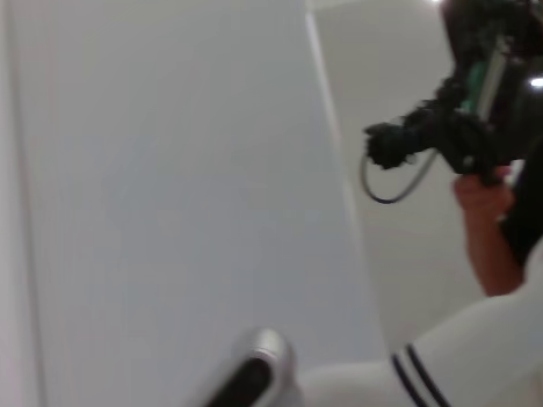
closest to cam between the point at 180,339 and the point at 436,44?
The point at 180,339.
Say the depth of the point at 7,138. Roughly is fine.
878 mm.
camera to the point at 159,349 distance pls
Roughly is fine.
804 mm.
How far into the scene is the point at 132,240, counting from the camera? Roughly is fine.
840 mm.
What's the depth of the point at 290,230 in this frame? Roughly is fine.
809 mm.
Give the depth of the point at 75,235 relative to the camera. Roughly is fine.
854 mm.
